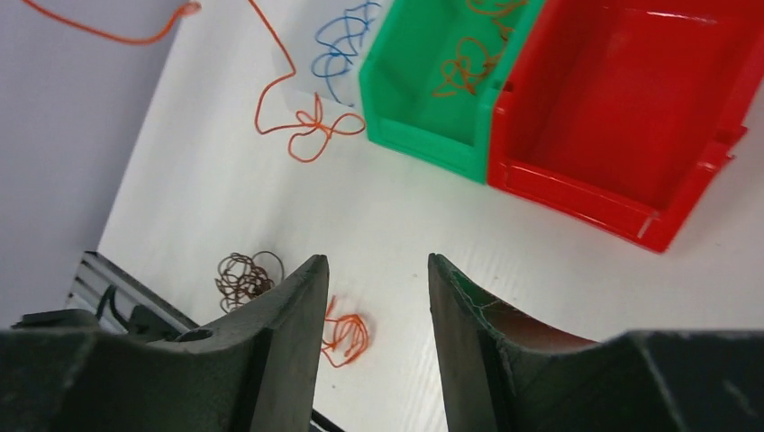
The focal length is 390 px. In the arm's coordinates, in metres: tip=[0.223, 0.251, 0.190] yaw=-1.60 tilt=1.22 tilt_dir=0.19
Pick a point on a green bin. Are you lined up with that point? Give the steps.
Green bin: at (423, 139)
Spot straight below the gripper: (498, 292)
Error right in the picture ≈ -0.039 m
Error up in the picture ≈ 0.120 m
Picture right, in the arm's axes = (cos(yaw), sin(yaw)) = (cos(-1.60), sin(-1.60)) = (-0.029, -1.000)
Picture up, in the arm's axes = (-sin(yaw), cos(yaw)) = (1.000, -0.029)
Move = error right × picture right + error up × picture up = -0.039 × (-0.029, -1.000) + 0.120 × (1.000, -0.029) = (0.121, 0.036) m
Goal = tip + move = (0.223, 0.251) + (0.121, 0.036) = (0.344, 0.287) m
Distance to move = √(0.121² + 0.036²) = 0.126 m
Lined up (within 0.02 m)? 0.126 ≥ 0.02, so no
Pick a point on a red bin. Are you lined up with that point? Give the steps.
Red bin: at (577, 199)
Spot straight below the gripper: (498, 292)
Error right in the picture ≈ 0.064 m
Error up in the picture ≈ 0.054 m
Picture right, in the arm's axes = (cos(yaw), sin(yaw)) = (cos(-1.60), sin(-1.60)) = (-0.029, -1.000)
Picture up, in the arm's axes = (-sin(yaw), cos(yaw)) = (1.000, -0.029)
Move = error right × picture right + error up × picture up = 0.064 × (-0.029, -1.000) + 0.054 × (1.000, -0.029) = (0.052, -0.066) m
Goal = tip + move = (0.223, 0.251) + (0.052, -0.066) = (0.275, 0.185) m
Distance to move = √(0.052² + (-0.066)²) = 0.084 m
Lined up (within 0.02 m)? 0.084 ≥ 0.02, so no
